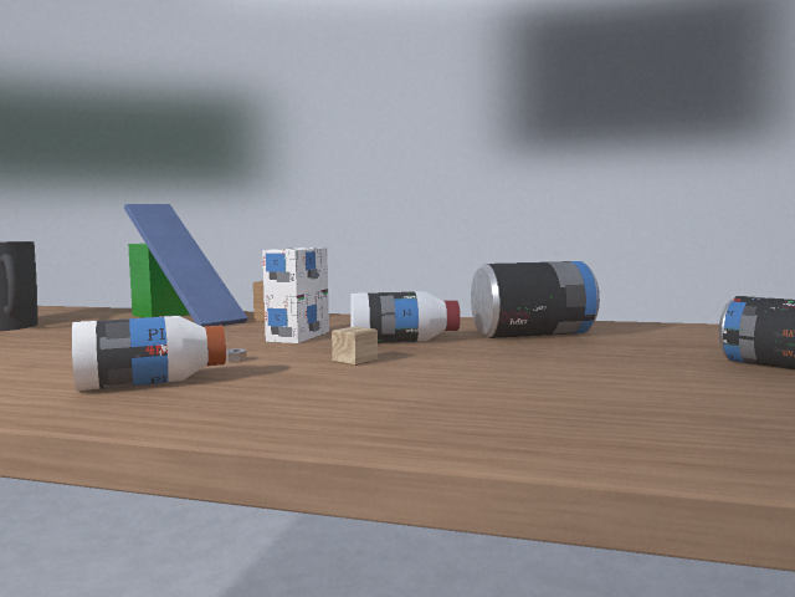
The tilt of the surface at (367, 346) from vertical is 0°.
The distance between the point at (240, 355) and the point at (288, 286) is 0.10 m.
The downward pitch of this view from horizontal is 6°.
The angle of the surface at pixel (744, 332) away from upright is 4°.
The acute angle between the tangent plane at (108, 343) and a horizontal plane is 63°.
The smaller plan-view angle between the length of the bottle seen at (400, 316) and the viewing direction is 83°.
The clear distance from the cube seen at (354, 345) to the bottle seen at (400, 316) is 0.04 m.
